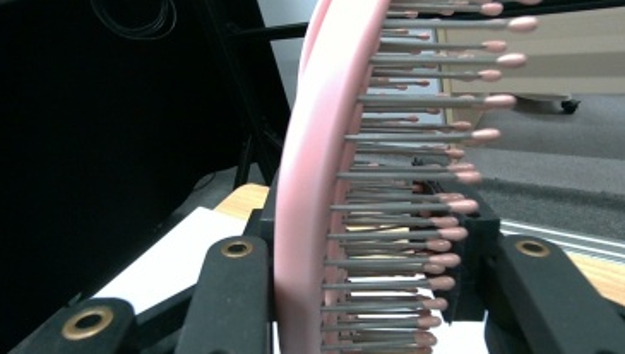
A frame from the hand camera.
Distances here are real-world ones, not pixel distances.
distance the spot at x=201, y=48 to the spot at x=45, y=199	76 centimeters.
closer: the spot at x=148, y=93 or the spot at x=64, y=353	The spot at x=64, y=353.
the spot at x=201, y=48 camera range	148 centimeters.
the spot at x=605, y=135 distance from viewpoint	142 centimeters.
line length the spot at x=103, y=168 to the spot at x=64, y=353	142 centimeters.
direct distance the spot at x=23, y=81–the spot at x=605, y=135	201 centimeters.
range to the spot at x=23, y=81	105 centimeters.
